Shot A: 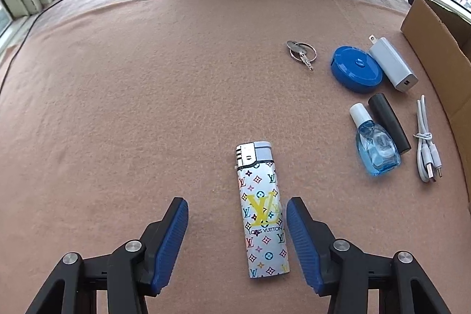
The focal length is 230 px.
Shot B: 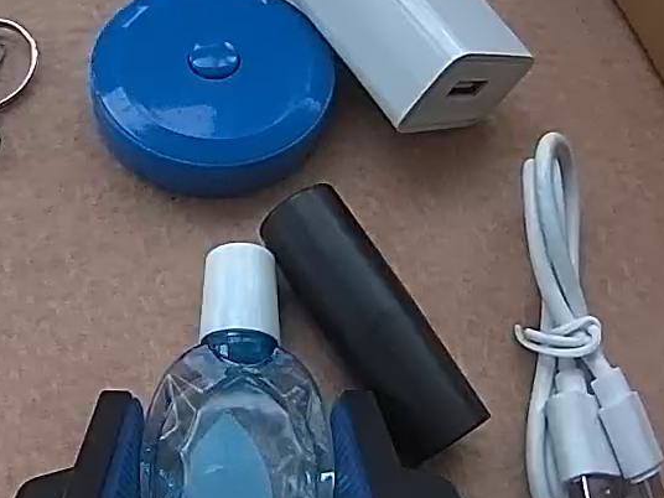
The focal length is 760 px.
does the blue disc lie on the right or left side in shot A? right
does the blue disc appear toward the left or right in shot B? left
